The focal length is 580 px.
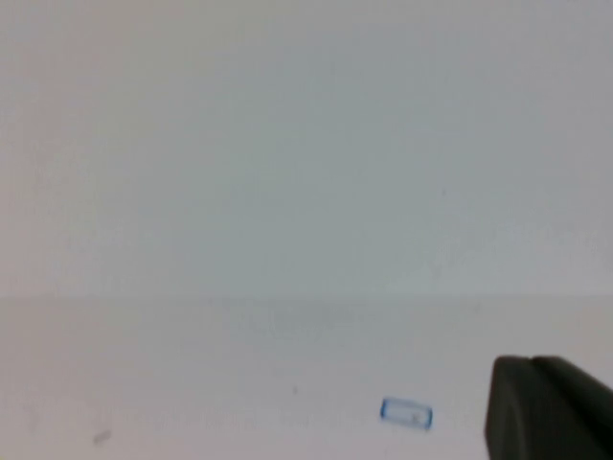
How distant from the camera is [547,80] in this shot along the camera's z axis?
46.9 cm

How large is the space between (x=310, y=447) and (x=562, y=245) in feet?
0.997

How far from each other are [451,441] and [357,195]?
0.227 m

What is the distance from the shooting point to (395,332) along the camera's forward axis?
0.510 metres

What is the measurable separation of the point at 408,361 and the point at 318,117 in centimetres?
22.0

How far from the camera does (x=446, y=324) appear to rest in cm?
52.0

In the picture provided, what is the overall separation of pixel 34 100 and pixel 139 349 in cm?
23.3

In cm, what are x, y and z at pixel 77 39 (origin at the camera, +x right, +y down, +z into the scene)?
(-18.1, -16.1, 47.8)

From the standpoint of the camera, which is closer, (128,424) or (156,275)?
(128,424)

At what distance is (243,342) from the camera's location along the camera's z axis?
49.4 cm

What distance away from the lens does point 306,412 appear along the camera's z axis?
1.374ft

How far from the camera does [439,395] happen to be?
43.7 cm

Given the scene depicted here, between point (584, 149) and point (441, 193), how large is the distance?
0.122 m

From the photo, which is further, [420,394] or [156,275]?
[156,275]

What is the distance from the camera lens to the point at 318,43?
46.9 centimetres

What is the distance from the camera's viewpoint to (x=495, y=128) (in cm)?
49.0

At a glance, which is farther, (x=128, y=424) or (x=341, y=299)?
(x=341, y=299)

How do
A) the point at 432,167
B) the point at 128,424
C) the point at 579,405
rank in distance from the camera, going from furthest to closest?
the point at 432,167 > the point at 128,424 > the point at 579,405

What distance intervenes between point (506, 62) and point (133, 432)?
395 mm

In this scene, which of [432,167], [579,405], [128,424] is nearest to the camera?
[579,405]

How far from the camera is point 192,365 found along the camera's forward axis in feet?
1.523

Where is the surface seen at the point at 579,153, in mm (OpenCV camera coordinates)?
(237, -70, 493)

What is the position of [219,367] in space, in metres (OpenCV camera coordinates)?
(-0.063, 0.105, 0.464)
